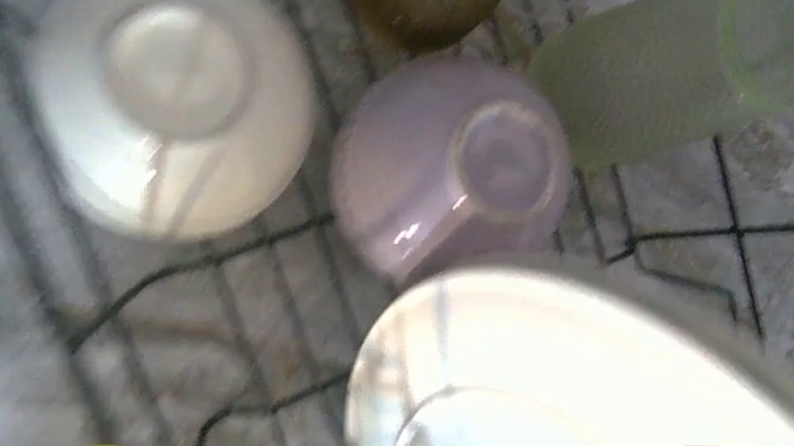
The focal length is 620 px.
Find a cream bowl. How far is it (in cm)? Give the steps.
Position in the image: (171, 94)
Edges: (49, 143), (301, 49)
Span in the image = √((301 − 49)² + (143 − 49)²) = 269 px
Actual span ≈ 9.9 cm
Distance = focal length × actual span / span in the image = 620 × 9.9 / 269 = 22.8 cm
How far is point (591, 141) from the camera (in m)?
0.305
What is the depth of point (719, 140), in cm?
41.4
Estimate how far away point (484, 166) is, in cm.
24.9
